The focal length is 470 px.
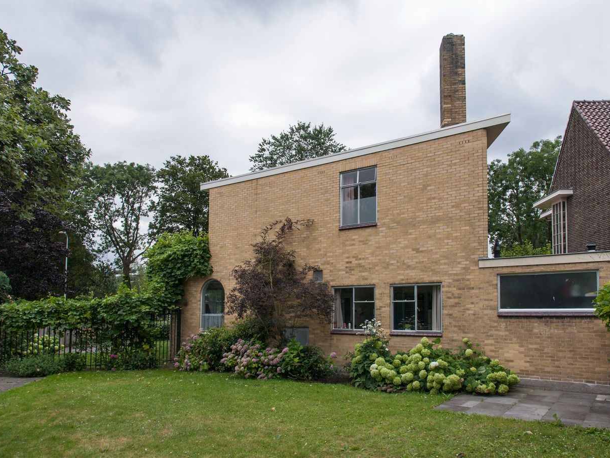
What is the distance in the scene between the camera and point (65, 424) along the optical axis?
7836 millimetres

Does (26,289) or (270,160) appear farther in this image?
(270,160)

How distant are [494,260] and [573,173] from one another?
10.6 metres

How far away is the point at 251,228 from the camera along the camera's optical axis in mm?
15829

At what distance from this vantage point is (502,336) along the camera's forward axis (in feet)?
35.0

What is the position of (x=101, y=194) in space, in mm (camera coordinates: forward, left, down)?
(41376, 18085, -3093)

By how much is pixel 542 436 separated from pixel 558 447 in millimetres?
466

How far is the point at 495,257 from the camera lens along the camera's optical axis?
36.7ft

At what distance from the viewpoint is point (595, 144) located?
16.8m

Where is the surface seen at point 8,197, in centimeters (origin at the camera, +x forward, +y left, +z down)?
(2292, 1464, -154)

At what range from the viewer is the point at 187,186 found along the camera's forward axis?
36.5 metres

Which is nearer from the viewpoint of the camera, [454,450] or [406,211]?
[454,450]

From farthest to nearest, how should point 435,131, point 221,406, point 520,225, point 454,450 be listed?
point 520,225
point 435,131
point 221,406
point 454,450

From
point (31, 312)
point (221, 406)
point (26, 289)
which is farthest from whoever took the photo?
point (26, 289)

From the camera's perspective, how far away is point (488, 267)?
435 inches

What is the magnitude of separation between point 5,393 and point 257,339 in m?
6.23

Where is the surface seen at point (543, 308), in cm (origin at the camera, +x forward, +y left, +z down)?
(1030, -525, 174)

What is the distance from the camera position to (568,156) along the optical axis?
1939cm

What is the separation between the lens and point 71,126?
13.8 metres

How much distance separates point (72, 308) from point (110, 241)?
30385mm

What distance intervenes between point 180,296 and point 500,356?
10972 millimetres

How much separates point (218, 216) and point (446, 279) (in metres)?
8.57
